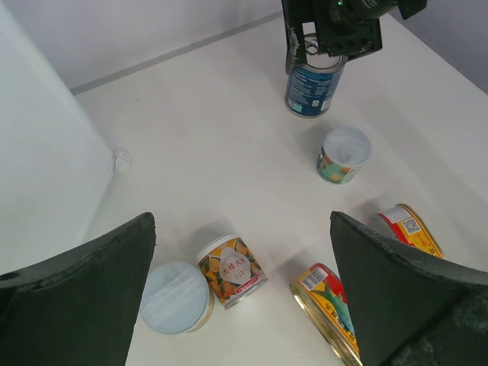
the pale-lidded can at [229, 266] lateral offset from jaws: 1.7cm to the left.
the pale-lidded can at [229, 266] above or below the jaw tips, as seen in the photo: Below.
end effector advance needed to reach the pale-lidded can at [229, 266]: 6.9cm.
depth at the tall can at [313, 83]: 46.7cm.
